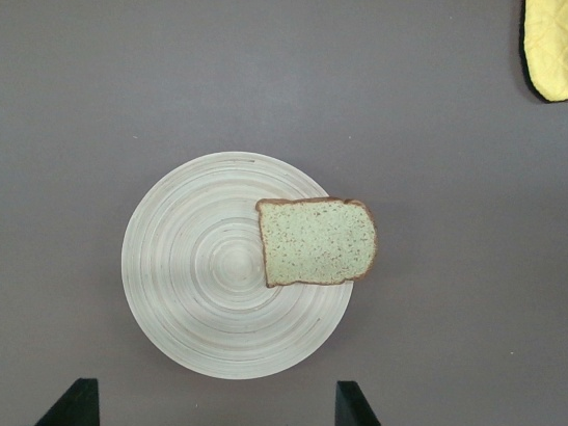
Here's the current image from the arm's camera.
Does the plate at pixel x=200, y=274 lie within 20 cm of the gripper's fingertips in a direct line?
no

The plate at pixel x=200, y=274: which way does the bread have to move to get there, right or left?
left

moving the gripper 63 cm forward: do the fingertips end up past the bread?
yes

